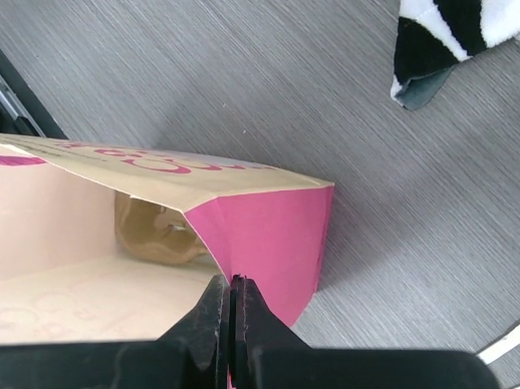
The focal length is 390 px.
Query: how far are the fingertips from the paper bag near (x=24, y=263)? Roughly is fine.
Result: 219 millimetres
